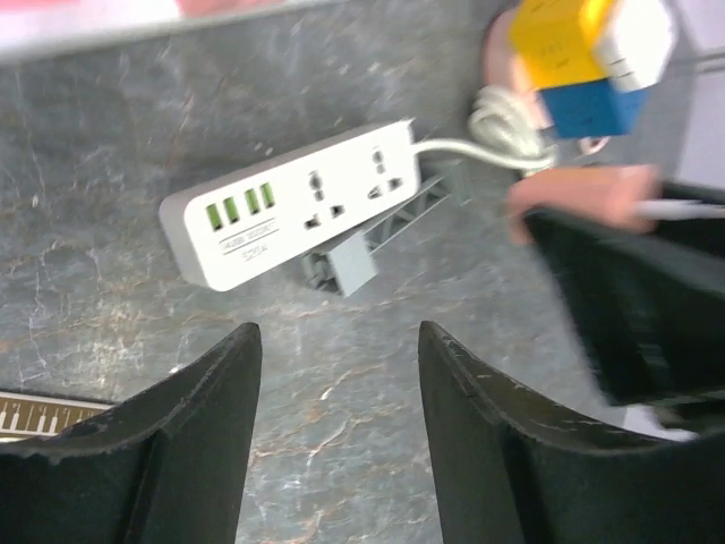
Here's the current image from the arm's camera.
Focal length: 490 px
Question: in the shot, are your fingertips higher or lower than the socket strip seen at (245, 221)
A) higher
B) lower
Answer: B) lower

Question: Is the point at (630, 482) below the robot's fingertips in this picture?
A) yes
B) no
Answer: A) yes

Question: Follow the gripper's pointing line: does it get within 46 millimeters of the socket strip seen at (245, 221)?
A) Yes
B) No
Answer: B) No

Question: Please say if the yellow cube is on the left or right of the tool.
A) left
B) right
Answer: B) right

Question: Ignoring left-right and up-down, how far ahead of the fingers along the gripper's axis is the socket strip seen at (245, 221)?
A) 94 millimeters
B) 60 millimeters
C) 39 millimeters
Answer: A) 94 millimeters

